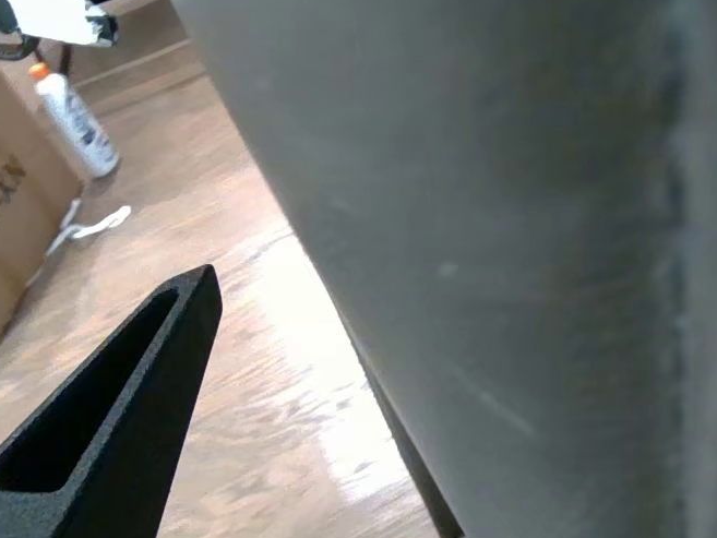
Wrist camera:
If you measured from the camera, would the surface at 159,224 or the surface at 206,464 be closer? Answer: Should be the surface at 206,464.
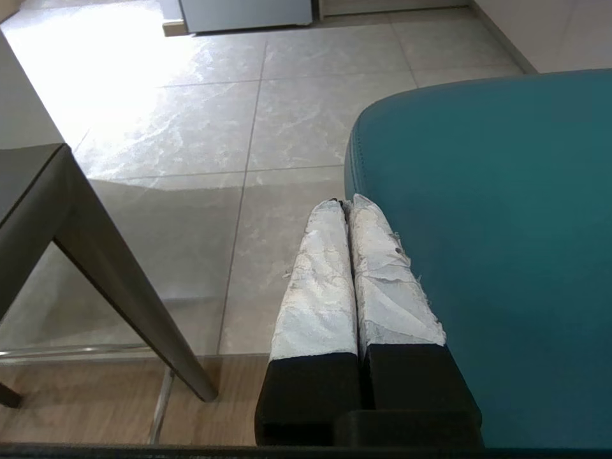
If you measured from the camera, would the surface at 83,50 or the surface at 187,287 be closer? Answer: Should be the surface at 187,287.
